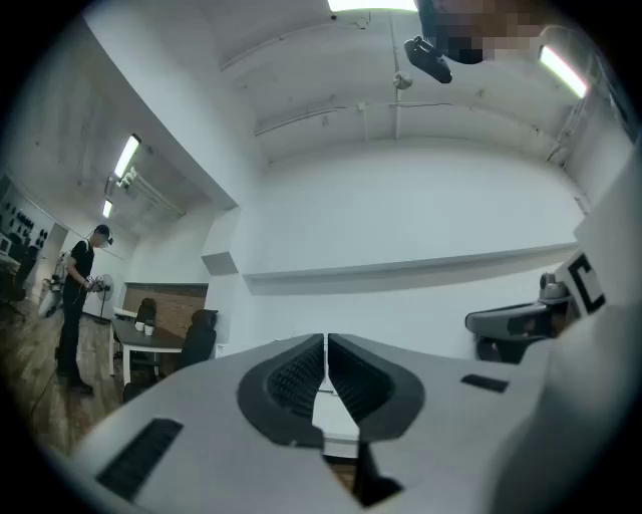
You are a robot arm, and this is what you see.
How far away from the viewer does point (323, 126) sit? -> 1.425 m.
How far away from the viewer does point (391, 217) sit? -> 1.007 m.
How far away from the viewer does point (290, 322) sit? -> 1.072 m.
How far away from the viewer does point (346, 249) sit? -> 1.005 m.
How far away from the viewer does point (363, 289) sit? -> 1.027 m.
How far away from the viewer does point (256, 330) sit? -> 1.114 m.
